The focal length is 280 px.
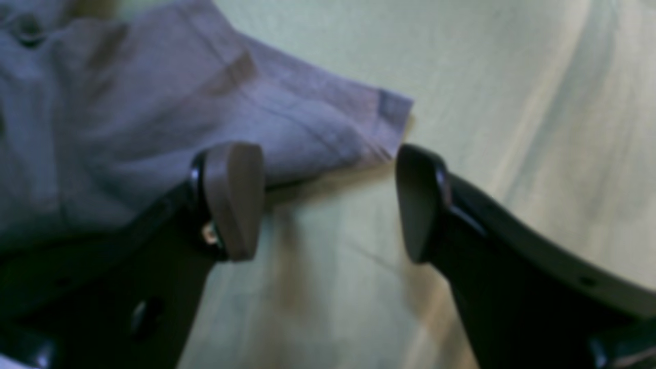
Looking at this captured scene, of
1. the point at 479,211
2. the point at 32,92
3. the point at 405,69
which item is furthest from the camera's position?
the point at 405,69

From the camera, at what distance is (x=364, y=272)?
6.46 inches

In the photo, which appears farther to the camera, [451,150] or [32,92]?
[451,150]

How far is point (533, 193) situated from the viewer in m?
0.166

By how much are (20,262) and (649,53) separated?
1.147 feet

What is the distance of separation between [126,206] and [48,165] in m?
0.034

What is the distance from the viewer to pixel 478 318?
0.234ft

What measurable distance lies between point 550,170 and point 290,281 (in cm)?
16.7

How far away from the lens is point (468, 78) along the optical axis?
165 mm

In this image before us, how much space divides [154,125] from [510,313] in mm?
142

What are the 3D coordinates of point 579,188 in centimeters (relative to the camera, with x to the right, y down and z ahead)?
(15.0, 0.2, 16.6)

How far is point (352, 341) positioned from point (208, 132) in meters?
0.139

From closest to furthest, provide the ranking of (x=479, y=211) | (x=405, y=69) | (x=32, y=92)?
(x=479, y=211) < (x=32, y=92) < (x=405, y=69)

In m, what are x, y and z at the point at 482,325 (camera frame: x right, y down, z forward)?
(0.039, 0.035, 0.070)

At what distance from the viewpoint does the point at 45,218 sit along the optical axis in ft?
0.364

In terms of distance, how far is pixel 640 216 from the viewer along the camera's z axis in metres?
0.167

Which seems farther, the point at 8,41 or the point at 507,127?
the point at 507,127

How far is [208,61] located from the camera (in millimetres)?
130

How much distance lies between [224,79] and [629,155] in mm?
235

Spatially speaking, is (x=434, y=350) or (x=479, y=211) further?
(x=434, y=350)

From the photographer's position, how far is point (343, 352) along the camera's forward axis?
164 millimetres

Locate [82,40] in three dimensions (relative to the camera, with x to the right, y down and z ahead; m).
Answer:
(-0.106, -0.062, 0.119)

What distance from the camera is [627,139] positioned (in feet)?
0.545
